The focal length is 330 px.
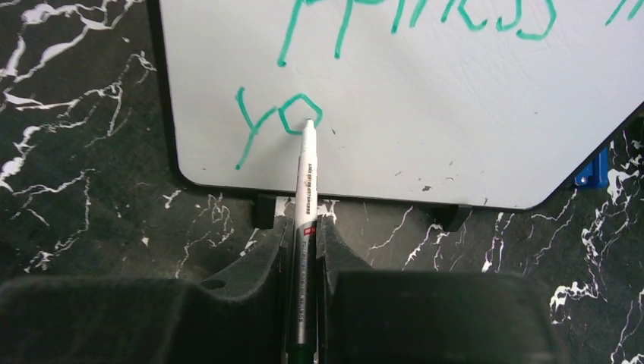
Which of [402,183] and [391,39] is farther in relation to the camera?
[402,183]

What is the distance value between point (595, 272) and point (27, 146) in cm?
51.3

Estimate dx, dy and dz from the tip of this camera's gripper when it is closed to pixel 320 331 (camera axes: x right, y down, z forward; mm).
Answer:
(7, 30, -43)

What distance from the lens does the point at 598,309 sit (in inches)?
13.18

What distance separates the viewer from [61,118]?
0.751 feet

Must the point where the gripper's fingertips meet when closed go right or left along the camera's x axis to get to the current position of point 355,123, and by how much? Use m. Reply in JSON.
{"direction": "right", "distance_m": 0.028}

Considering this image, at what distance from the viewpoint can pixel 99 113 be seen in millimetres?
236

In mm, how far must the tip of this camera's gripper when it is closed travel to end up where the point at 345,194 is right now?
102

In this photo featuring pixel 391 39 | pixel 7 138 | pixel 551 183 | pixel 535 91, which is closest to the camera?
pixel 391 39

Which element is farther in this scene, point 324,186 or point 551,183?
point 551,183

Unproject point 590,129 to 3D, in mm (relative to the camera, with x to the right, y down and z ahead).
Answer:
(184, -39, 224)

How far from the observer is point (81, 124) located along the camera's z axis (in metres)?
0.23

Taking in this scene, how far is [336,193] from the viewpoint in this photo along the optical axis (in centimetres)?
24.8

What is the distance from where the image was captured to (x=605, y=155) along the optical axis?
31.7 cm

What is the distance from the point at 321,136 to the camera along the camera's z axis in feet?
0.68

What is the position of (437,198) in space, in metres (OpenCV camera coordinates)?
(0.091, 0.010, 0.262)

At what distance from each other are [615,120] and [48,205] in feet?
1.27

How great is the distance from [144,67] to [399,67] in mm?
191

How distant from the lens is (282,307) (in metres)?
0.10

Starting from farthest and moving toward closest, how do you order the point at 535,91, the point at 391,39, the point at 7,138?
the point at 7,138 → the point at 535,91 → the point at 391,39

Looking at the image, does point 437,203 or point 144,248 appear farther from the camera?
point 437,203

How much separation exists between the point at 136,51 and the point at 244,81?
13.0 cm

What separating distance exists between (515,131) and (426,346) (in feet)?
0.76

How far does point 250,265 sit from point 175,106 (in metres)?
0.13

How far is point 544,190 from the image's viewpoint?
26.6cm

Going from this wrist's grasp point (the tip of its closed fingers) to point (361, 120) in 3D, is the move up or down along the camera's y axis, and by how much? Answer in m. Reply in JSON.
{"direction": "up", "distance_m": 0.057}

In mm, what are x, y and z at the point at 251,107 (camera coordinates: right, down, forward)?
(-40, -45, 188)
